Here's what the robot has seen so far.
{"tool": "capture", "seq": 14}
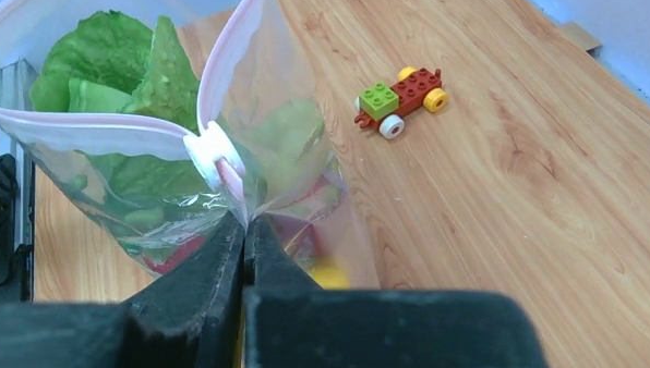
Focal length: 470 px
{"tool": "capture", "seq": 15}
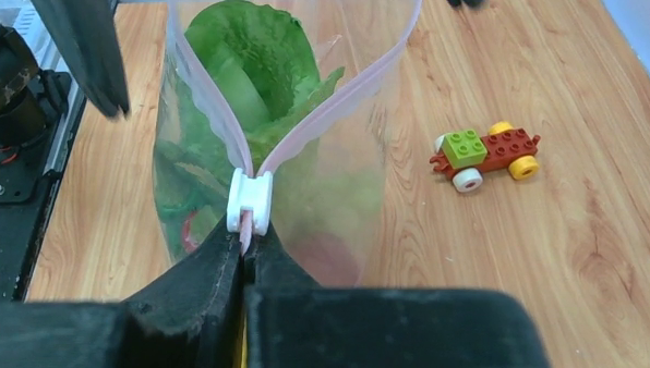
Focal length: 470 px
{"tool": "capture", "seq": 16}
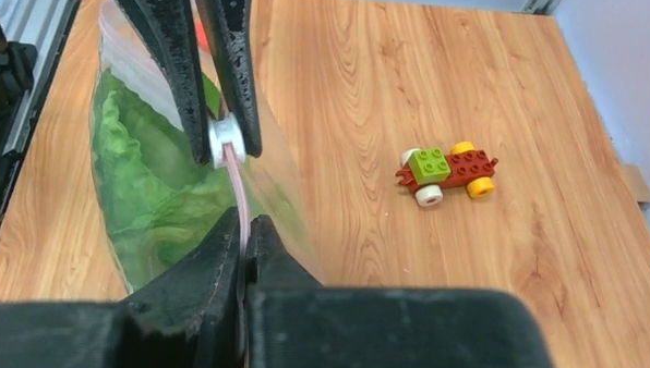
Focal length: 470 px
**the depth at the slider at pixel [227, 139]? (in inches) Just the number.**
5.2

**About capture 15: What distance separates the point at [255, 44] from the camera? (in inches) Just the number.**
7.6

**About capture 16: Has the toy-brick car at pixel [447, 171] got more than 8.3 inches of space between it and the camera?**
yes

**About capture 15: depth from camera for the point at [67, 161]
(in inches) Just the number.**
20.4

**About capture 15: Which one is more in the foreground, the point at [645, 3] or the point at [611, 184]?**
point at [611, 184]

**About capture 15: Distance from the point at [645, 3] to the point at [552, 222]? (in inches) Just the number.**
14.4

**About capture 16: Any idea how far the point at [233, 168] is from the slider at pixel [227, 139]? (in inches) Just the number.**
0.3

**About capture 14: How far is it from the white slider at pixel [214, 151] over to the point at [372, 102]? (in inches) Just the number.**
16.8

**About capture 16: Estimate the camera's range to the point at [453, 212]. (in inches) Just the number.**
21.4

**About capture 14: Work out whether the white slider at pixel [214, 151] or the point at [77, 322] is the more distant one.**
white slider at pixel [214, 151]

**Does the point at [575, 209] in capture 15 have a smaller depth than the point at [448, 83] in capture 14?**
yes

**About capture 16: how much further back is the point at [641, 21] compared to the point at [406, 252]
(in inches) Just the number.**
5.0

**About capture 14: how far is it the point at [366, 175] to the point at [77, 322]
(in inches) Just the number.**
19.9

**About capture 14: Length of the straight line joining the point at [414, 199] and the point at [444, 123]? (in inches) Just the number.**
4.3

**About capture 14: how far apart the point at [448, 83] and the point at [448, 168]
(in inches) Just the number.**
5.0

